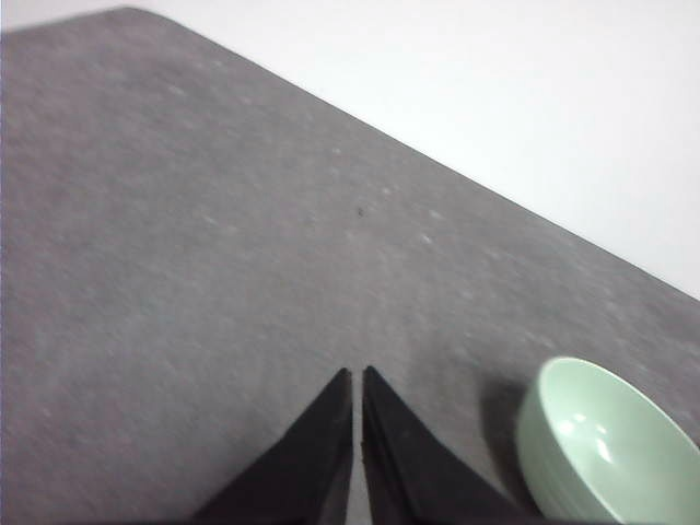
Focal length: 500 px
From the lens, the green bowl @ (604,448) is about 34cm away.
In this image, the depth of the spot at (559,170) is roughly 72cm.
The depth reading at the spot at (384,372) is 32cm.
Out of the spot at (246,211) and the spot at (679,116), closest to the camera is the spot at (246,211).
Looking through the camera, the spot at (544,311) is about 51cm away.
